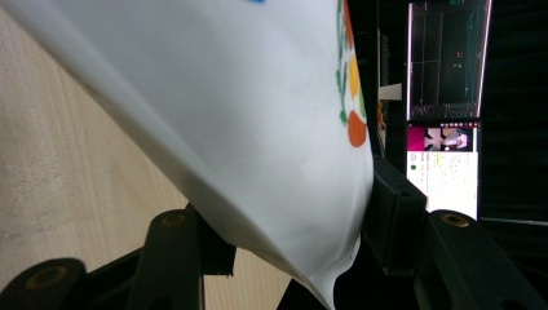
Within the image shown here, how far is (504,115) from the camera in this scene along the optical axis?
189.9 cm

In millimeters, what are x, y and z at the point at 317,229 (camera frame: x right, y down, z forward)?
(12, 20, 74)

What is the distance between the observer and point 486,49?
1571mm

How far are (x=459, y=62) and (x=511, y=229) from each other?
52.22 inches

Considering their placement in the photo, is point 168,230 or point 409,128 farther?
point 409,128

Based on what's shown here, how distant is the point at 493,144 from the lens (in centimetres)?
196.3

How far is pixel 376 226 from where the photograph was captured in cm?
8.4

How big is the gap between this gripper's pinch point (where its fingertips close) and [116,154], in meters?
0.13

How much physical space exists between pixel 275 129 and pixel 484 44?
2.00 m

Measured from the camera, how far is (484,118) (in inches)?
70.67

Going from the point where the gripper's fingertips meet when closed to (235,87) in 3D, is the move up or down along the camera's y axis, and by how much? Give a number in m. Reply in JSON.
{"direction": "up", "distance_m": 0.020}

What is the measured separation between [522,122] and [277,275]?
2.22 m

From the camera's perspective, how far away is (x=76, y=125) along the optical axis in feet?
0.52

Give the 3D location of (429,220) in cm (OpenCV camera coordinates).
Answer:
(3.9, 1.6, 7.0)

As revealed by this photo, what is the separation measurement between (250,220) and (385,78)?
195.1 cm

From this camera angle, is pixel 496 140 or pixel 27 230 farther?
pixel 496 140

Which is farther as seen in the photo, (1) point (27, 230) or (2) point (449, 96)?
(2) point (449, 96)

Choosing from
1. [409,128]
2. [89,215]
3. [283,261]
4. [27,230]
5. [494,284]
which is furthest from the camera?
[409,128]

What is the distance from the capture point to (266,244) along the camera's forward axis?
0.07 m

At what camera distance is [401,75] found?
1862mm

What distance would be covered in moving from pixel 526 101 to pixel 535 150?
33.7 cm

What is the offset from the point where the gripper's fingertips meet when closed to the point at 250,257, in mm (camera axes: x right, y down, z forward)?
(-39, 126, 248)

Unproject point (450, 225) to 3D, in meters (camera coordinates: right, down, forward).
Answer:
(0.042, 0.017, 0.067)

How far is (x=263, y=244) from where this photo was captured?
0.07 m

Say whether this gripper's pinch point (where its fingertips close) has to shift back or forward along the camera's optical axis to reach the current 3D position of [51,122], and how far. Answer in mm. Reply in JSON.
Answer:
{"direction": "forward", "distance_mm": 34}

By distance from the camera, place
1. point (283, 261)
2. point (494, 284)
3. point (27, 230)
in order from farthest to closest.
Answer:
1. point (27, 230)
2. point (283, 261)
3. point (494, 284)
